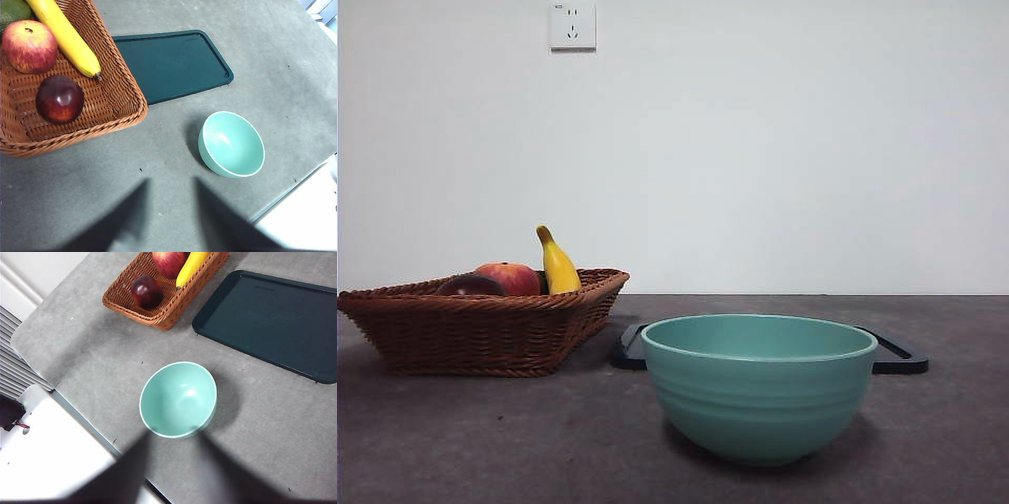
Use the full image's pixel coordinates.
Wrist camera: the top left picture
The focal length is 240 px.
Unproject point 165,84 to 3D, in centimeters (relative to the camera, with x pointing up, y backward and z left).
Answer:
(8.3, -47.6, 1.5)

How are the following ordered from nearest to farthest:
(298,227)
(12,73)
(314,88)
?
(12,73) → (298,227) → (314,88)

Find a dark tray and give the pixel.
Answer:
[168,63]

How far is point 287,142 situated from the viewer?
0.538 metres

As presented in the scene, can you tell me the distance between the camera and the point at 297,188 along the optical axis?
1.580 feet

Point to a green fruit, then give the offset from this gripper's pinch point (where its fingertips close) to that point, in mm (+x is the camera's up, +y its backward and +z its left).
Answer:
(12, 11), offset (199, -226, 236)

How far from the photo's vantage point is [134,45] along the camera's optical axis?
49.8 centimetres

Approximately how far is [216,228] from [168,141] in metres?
0.345

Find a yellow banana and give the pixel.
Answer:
(68, 38)

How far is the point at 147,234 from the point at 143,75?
0.933 ft

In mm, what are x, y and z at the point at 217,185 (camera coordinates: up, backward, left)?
(-104, -418, -78)

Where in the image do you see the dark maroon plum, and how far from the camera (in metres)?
(59, 99), 0.306 metres

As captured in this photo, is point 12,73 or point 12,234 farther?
point 12,73

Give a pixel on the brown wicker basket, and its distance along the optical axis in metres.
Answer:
[118, 79], 0.385 metres

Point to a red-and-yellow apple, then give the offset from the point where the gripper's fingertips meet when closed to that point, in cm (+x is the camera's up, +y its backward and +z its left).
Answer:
(29, 45), offset (13.8, -19.8, 19.2)

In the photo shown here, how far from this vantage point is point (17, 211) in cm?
29.2

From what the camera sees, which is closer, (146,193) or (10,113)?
(146,193)

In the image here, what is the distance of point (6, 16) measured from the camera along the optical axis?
343 mm

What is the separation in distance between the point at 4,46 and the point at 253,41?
0.597 meters

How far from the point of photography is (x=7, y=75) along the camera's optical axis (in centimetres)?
35.2

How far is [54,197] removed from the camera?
1.029 feet

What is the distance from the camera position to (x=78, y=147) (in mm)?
356

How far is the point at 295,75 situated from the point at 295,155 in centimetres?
27.1
